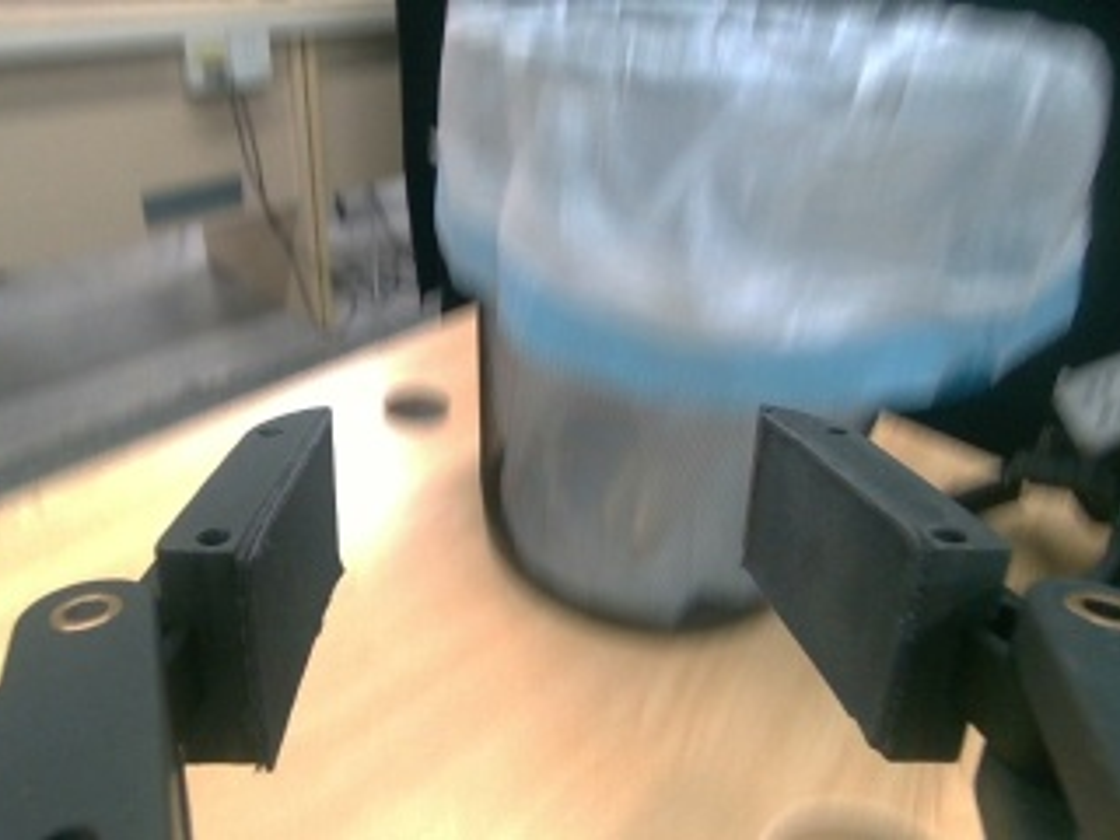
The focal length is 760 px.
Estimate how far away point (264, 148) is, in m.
1.570
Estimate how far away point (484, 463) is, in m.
0.427
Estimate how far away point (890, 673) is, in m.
0.074
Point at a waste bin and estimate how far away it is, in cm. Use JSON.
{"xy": [705, 351], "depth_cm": 23.9}
